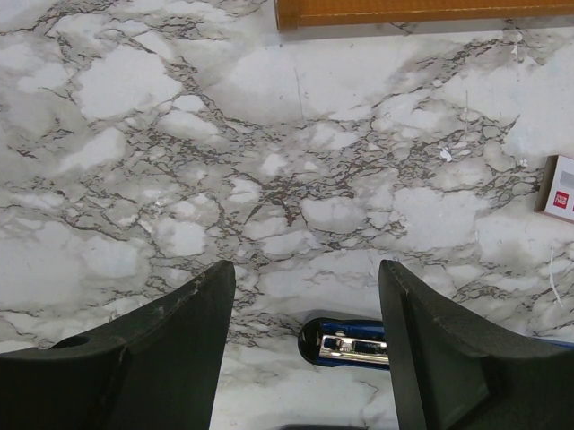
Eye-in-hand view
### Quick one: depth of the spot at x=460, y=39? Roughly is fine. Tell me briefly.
The distance from the camera to the spot at x=460, y=39 is 24 centimeters.

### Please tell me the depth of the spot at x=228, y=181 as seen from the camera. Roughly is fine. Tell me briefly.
Along the camera's viewing axis, the spot at x=228, y=181 is 24 centimeters out.

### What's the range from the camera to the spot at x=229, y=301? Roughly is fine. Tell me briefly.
From where the picture was taken, the spot at x=229, y=301 is about 14 centimeters away.

